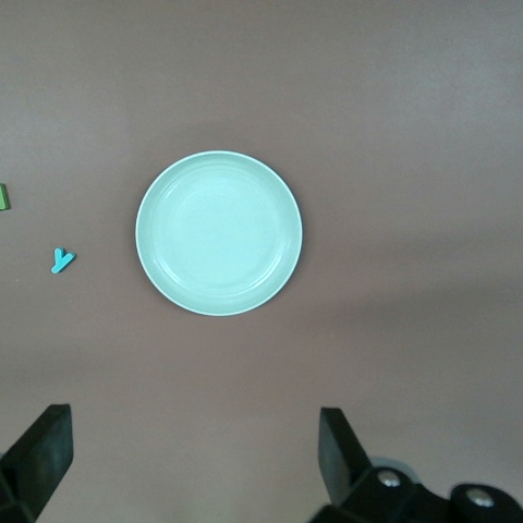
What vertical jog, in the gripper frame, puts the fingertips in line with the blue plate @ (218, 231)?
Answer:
0.057 m up
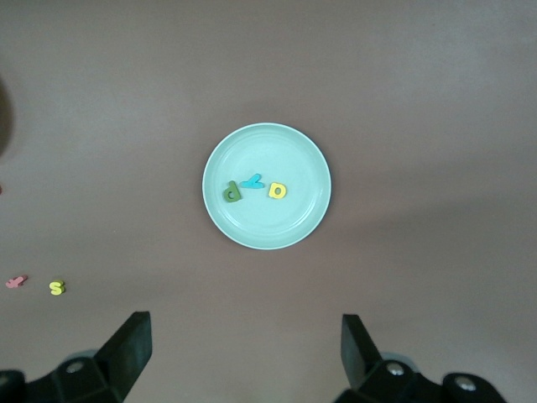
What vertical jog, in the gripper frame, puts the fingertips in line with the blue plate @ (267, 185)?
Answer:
0.046 m up
